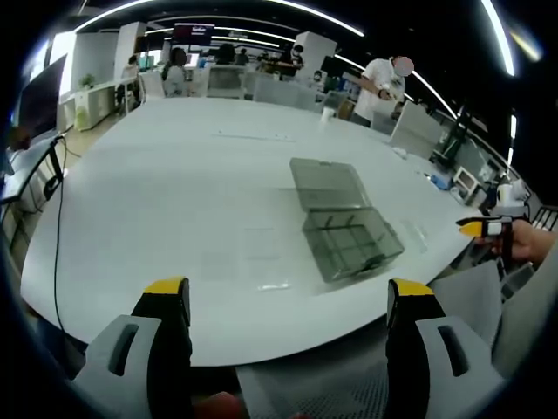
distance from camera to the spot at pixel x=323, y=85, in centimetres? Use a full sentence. The spot at pixel x=323, y=85 lies at roughly 328.9 centimetres from the camera.
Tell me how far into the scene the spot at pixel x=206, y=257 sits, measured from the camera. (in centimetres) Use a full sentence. From the viewpoint of this photo, the spot at pixel x=206, y=257 is 23.7 centimetres away.
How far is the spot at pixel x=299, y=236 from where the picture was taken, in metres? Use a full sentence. The spot at pixel x=299, y=236 sits 0.315 metres from the camera.
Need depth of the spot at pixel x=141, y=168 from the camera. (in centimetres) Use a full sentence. The z-distance from the camera to the spot at pixel x=141, y=168 is 33.5 centimetres.
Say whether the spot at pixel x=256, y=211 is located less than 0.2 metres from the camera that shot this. no
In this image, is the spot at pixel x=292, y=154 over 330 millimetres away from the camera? yes
